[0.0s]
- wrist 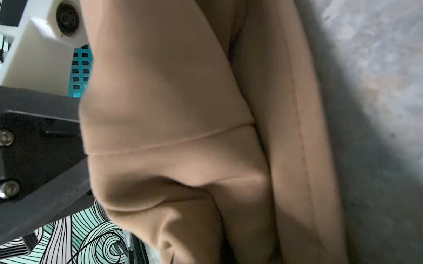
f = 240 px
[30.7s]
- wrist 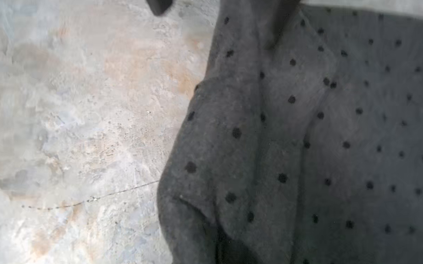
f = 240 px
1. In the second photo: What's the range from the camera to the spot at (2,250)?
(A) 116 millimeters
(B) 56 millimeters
A
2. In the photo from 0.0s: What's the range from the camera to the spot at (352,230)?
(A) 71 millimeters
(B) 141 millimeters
A
